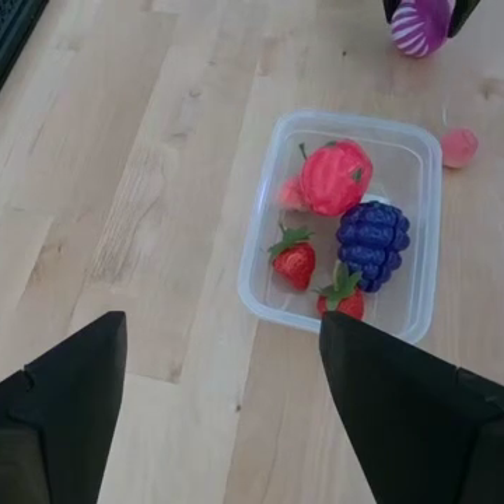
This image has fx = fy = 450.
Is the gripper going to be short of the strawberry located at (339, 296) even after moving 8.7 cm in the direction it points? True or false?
True
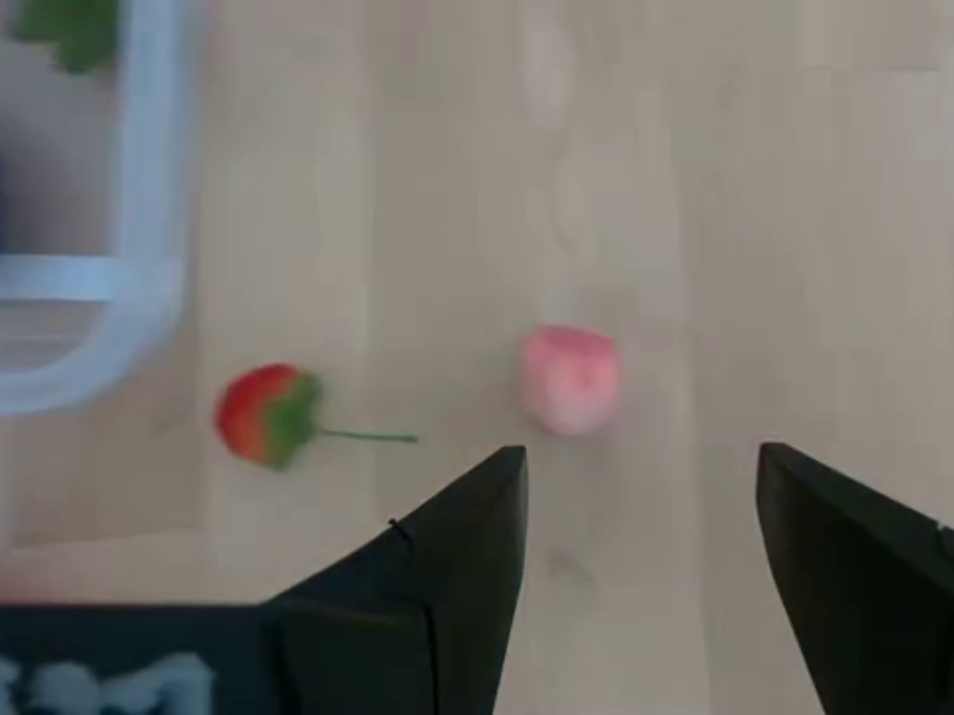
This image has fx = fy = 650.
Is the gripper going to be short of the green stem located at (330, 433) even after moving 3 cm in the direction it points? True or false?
True
